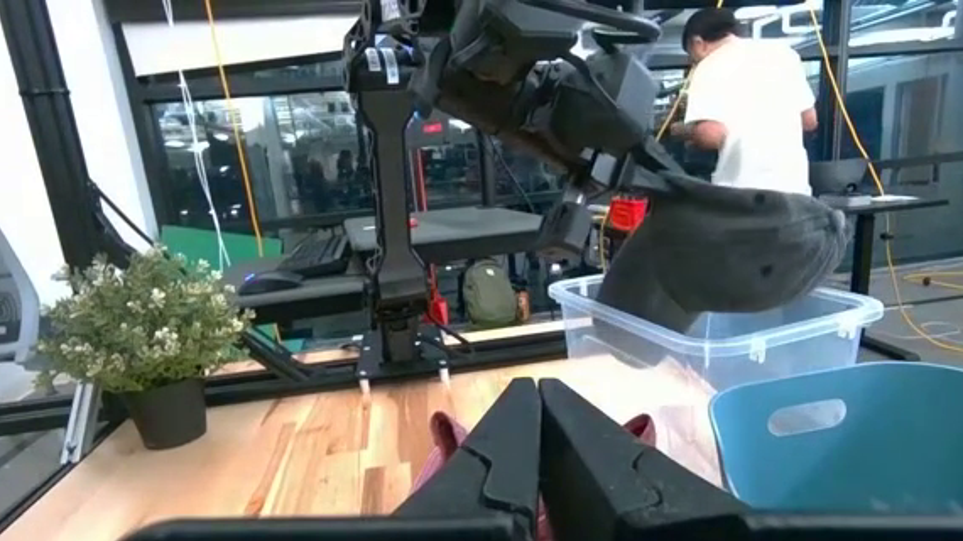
Prompt: Tell me whether the jaws would still fall short of the teal bin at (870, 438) once pushed 10 cm along their axis. Return a boolean.
Response: true

Prompt: left/right + up/down from the gripper axis to the teal bin
Round it.
Response: 26 cm to the right and 17 cm down, then it's aligned.

